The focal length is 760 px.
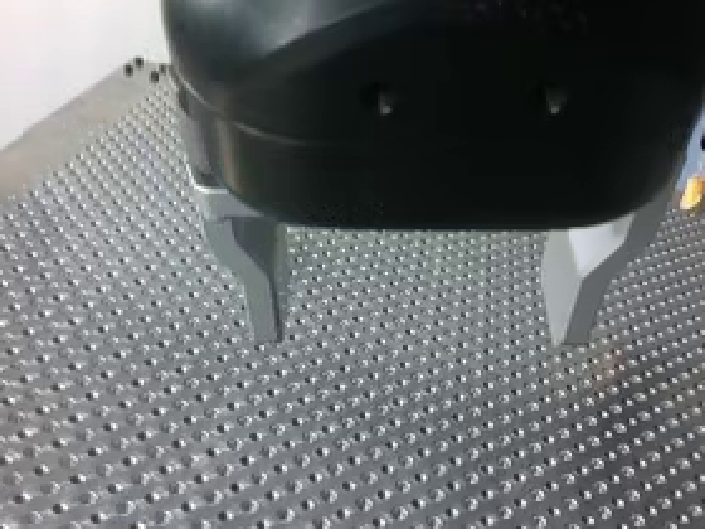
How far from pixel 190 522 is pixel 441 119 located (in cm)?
35.7

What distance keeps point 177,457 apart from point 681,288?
489 millimetres

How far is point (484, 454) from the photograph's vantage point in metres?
0.470

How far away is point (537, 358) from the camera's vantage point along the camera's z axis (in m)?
0.566

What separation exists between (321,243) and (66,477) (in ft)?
1.002

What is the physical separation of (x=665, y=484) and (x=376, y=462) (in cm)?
18.7

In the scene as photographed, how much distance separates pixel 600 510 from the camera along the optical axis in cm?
45.2

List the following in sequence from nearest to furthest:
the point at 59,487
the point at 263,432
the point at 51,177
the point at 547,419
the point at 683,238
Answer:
1. the point at 59,487
2. the point at 263,432
3. the point at 547,419
4. the point at 51,177
5. the point at 683,238

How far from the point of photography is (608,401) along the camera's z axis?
0.538m

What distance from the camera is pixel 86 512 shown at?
38.6cm

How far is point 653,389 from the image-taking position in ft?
1.836

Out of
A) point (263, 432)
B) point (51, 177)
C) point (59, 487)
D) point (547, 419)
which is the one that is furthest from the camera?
point (51, 177)

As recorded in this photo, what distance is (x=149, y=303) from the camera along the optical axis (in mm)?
537

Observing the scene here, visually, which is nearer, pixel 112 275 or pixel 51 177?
pixel 112 275

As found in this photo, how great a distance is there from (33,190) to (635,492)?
50.8cm

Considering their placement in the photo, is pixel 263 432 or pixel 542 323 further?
pixel 542 323

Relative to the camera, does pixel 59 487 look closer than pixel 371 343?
Yes

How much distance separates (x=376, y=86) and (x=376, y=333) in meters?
0.484

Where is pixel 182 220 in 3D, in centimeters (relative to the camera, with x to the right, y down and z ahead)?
(-14.1, -3.6, 63.7)

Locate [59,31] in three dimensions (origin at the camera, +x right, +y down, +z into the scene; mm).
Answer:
(-582, -462, 1548)

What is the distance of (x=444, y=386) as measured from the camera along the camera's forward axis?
1.712ft

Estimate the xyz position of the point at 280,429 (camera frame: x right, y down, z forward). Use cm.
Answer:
(-4.3, 10.0, 46.1)

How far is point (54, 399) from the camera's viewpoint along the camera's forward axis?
0.446 metres
